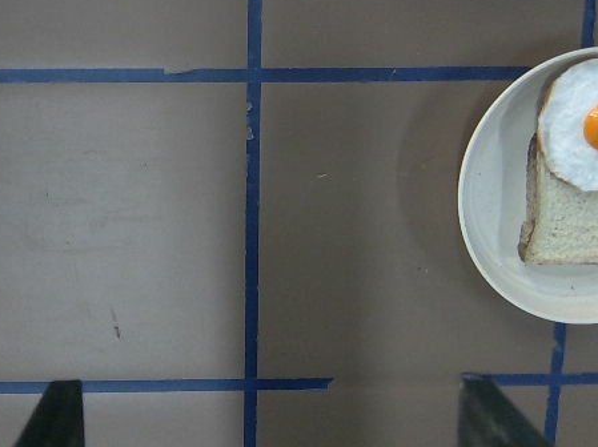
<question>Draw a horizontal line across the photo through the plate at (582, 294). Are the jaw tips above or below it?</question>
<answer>below</answer>
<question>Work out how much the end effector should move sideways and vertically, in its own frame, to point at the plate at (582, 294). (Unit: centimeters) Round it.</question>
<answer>right 26, down 7</answer>
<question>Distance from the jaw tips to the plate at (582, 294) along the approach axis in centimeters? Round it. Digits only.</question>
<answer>30</answer>
